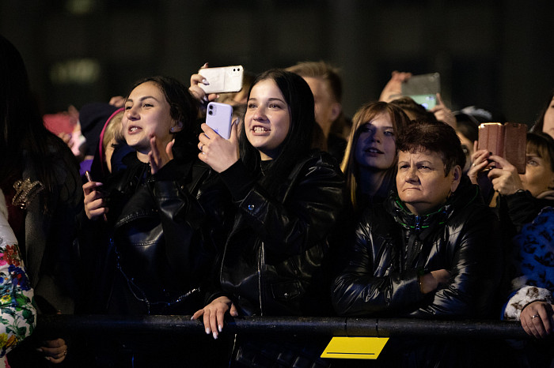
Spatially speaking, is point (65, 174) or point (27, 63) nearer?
point (65, 174)

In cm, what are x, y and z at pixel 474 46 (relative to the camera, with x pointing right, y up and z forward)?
(431, 301, 3191)

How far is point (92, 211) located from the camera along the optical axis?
6687mm

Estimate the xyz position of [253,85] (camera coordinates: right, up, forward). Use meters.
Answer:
(-0.11, 0.47, 6.98)

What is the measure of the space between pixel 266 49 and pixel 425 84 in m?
23.3

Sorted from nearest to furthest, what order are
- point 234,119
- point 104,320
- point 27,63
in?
point 104,320
point 234,119
point 27,63

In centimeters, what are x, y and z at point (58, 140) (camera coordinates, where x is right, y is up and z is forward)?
(-97, 19, 649)

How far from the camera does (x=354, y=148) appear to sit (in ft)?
25.8

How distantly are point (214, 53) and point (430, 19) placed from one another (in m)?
5.30

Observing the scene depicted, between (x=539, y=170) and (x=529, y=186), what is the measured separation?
120mm

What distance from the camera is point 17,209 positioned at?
19.5ft

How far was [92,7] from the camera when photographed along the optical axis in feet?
112

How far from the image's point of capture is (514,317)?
5.92 meters

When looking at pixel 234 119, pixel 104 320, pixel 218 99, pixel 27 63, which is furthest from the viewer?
pixel 27 63

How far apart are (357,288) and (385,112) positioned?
2.18 m

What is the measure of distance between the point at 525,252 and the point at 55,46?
94.3 ft

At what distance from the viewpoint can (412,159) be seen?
20.5ft

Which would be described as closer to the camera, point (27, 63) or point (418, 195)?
point (418, 195)

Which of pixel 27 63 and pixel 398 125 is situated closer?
pixel 398 125

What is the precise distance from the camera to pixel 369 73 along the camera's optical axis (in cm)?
3228

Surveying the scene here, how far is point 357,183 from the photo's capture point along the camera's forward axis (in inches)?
303

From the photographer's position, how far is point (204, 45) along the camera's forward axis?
112 feet

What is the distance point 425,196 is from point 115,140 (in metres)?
2.60
